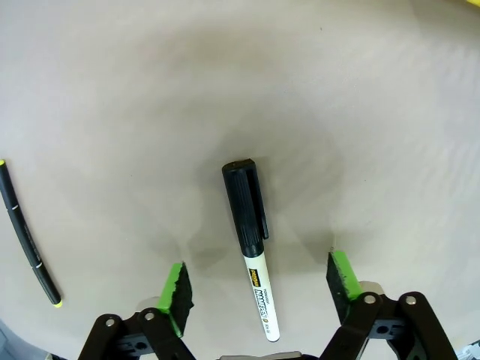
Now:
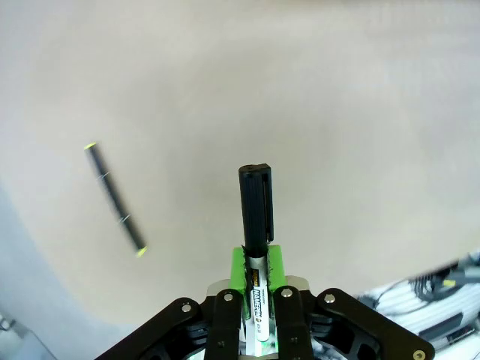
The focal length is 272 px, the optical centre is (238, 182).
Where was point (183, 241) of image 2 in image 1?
[108, 307]
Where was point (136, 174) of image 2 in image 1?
[51, 218]
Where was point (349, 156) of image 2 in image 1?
[356, 265]
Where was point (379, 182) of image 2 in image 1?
hidden
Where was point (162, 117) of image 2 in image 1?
[86, 152]
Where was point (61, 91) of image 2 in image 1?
out of view
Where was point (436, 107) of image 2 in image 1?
out of view
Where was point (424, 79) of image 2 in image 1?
out of view
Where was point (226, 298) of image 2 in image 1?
on the gripper
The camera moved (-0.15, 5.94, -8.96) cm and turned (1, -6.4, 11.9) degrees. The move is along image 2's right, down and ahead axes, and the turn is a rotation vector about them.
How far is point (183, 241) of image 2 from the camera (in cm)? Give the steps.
In image 1: (108, 307)
Lens distortion: too large to triangulate
Depth by eye ~ 28.5 cm
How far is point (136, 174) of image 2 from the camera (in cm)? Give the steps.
In image 1: (51, 218)
Lens distortion: too large to triangulate
Depth by eye ~ 25.5 cm
